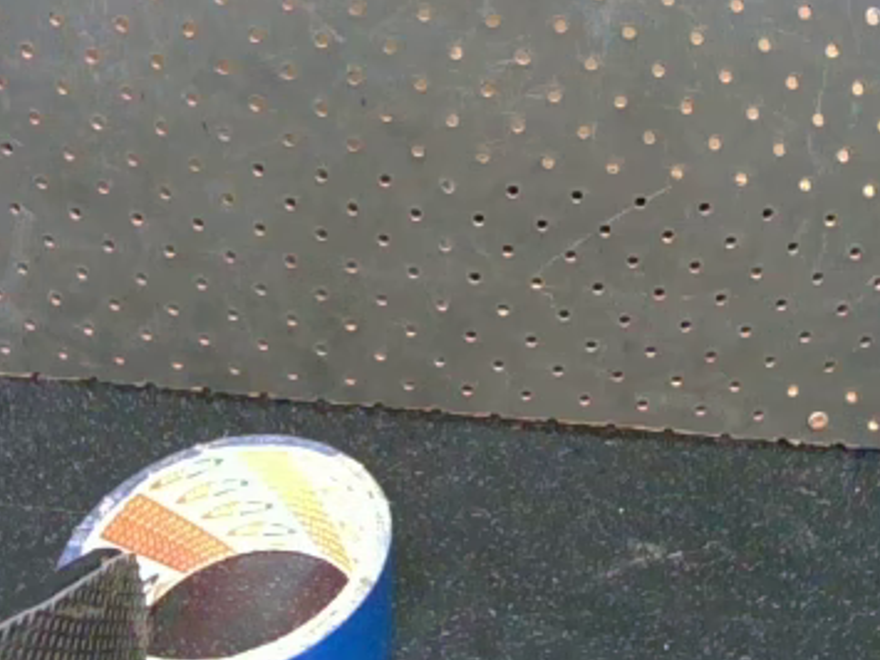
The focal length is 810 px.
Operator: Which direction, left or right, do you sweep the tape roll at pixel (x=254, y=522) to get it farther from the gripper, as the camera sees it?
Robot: left
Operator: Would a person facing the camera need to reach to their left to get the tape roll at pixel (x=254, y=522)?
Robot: no
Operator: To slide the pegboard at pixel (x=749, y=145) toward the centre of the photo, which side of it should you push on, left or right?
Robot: right
